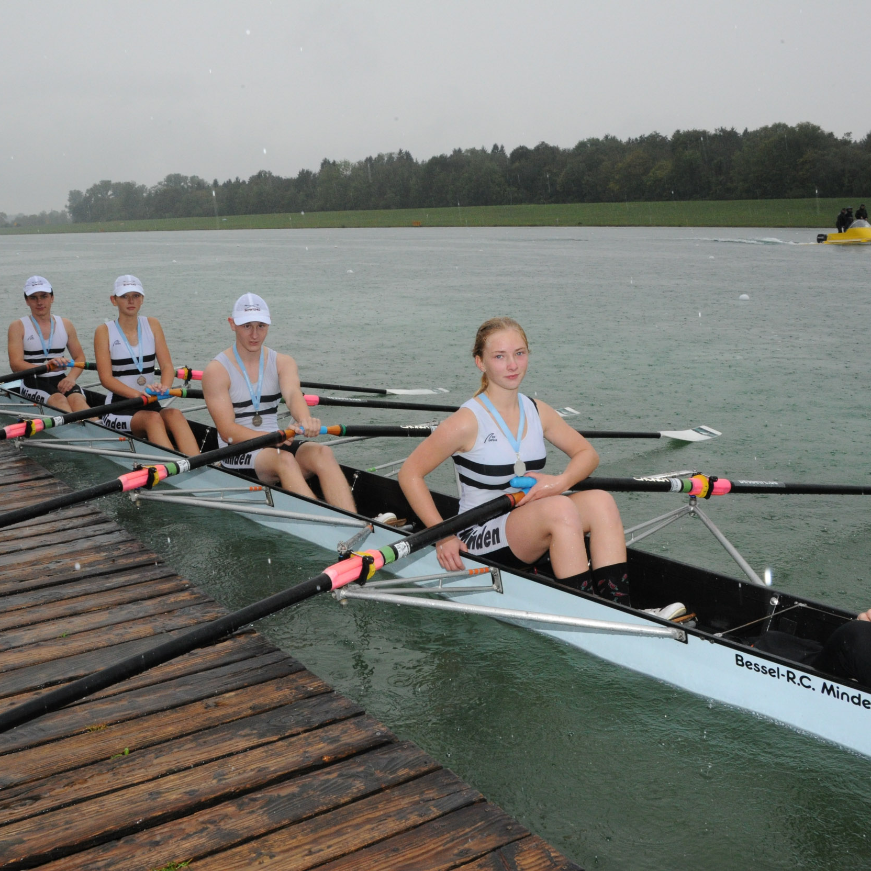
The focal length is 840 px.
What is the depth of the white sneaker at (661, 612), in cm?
380.9
